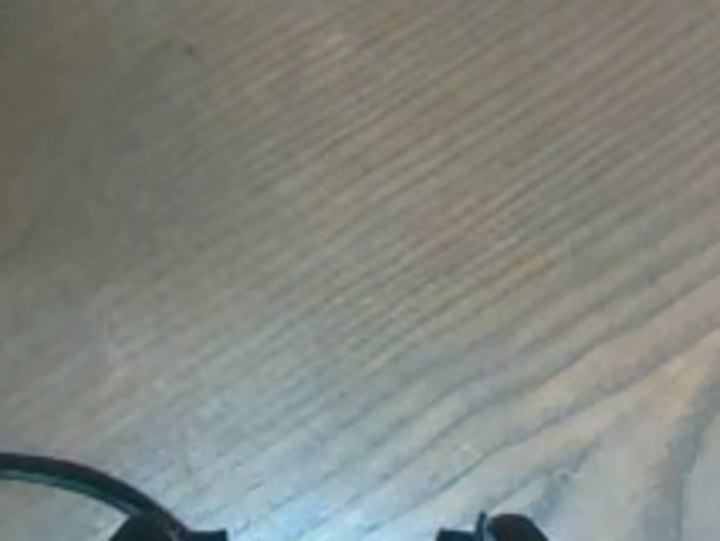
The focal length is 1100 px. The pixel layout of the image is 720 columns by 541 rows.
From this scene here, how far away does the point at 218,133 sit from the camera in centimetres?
28.2

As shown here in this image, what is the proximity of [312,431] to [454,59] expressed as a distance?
0.352ft

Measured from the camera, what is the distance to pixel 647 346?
30.3 cm

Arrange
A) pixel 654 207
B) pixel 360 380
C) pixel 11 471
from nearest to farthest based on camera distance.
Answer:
pixel 11 471, pixel 360 380, pixel 654 207

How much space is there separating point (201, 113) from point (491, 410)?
0.354 feet

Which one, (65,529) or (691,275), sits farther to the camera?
(691,275)

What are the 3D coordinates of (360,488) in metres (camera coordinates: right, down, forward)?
(0.000, 0.054, 0.280)

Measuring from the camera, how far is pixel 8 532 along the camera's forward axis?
0.26 meters

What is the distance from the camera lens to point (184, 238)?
27.7 cm

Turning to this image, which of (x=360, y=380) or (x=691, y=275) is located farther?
(x=691, y=275)

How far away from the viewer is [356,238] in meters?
0.29

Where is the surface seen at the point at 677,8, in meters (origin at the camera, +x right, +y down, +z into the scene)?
(0.093, -0.077, 0.318)

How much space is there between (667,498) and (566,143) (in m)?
0.10

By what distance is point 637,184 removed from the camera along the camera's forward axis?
1.010ft

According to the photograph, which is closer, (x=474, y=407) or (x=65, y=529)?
(x=65, y=529)

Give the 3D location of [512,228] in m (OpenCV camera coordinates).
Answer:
(0.041, -0.012, 0.298)

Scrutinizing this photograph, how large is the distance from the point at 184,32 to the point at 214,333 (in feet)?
0.26

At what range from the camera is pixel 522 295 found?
296 mm

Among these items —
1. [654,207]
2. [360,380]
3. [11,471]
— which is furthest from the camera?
[654,207]

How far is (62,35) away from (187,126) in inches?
1.55

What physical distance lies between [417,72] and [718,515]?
0.471ft

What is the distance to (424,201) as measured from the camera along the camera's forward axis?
29.3 cm

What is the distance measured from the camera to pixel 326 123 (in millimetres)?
289
